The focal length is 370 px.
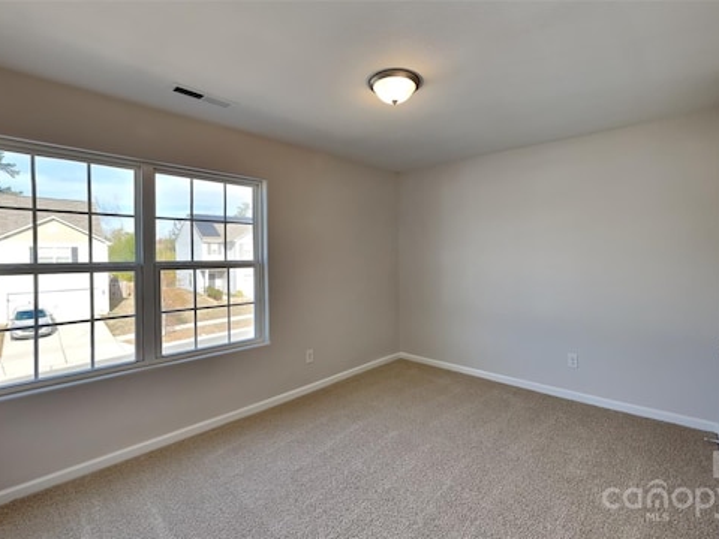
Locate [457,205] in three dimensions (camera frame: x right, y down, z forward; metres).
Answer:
(1.13, -0.73, 4.15)

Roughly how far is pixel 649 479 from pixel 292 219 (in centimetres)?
333

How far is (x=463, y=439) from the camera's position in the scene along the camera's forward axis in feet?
8.87

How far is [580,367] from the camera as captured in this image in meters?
3.28

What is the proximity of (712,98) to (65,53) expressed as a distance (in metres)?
3.97

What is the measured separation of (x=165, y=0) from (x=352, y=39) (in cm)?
82

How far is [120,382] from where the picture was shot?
267 cm

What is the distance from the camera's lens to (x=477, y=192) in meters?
3.96

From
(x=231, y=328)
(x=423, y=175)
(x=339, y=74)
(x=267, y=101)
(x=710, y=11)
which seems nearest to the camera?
(x=710, y=11)

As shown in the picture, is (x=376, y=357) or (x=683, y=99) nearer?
(x=683, y=99)

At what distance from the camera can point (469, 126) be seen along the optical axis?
3.01m

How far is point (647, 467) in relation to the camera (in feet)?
7.26

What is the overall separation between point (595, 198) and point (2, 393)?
4413 mm

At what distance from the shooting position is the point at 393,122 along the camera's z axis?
9.75ft

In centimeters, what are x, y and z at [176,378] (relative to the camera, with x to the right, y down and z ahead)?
(-137, 82, 293)

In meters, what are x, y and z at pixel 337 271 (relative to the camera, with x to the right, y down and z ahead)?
(-0.22, 0.02, 4.09)

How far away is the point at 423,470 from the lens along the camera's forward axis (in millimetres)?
2350

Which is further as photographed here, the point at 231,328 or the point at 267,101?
the point at 231,328

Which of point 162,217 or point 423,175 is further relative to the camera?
point 423,175

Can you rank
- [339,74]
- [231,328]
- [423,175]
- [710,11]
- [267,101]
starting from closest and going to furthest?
[710,11]
[339,74]
[267,101]
[231,328]
[423,175]

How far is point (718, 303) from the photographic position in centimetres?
256

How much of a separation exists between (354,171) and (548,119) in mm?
2093

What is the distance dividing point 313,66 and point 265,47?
0.93ft
